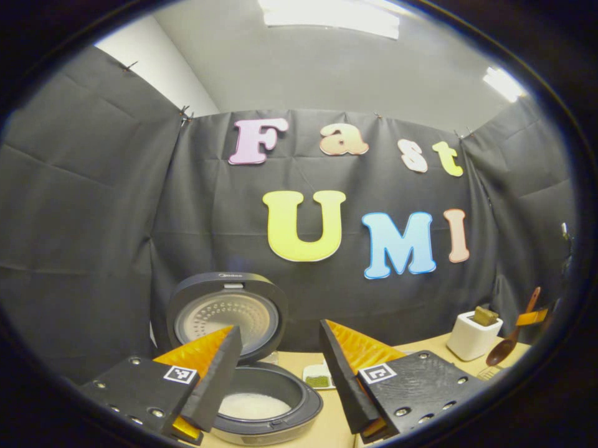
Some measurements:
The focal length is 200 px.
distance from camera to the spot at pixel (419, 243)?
It's 88.2 cm away.

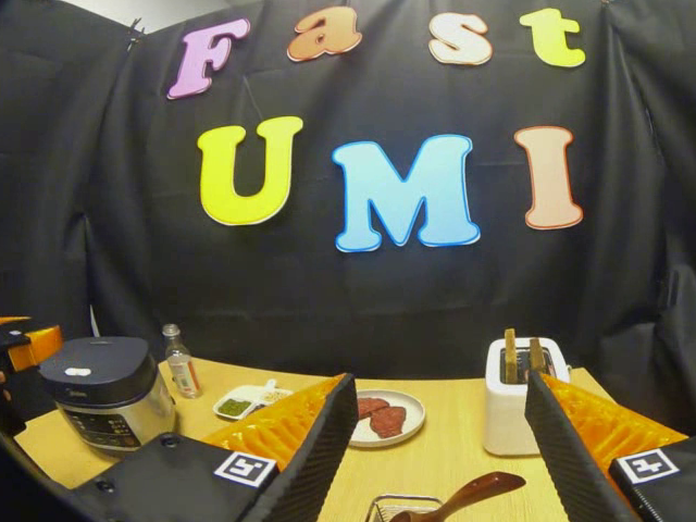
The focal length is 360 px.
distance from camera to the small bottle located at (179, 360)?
It's 71.9 cm away.

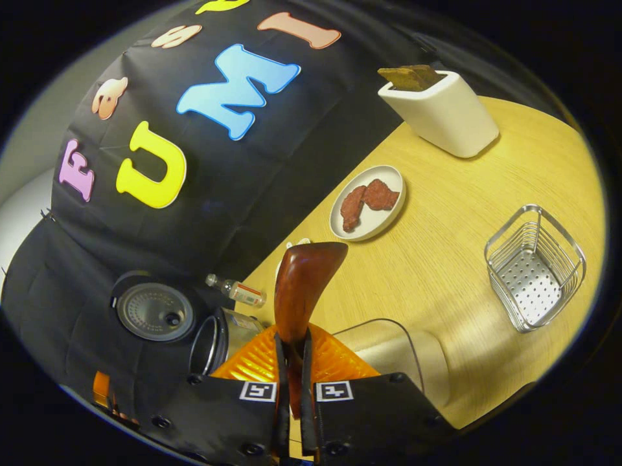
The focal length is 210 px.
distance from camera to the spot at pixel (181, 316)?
It's 42.8 cm away.

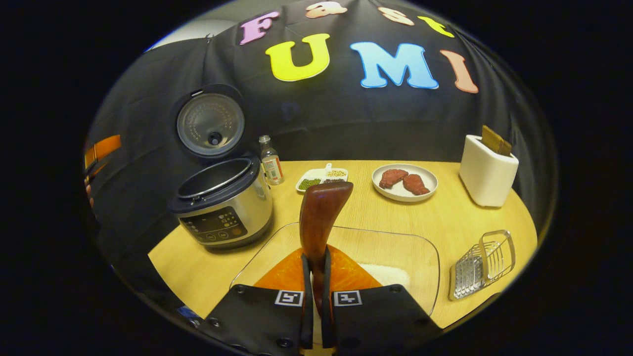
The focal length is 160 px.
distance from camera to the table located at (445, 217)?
It's 28.3 cm away.

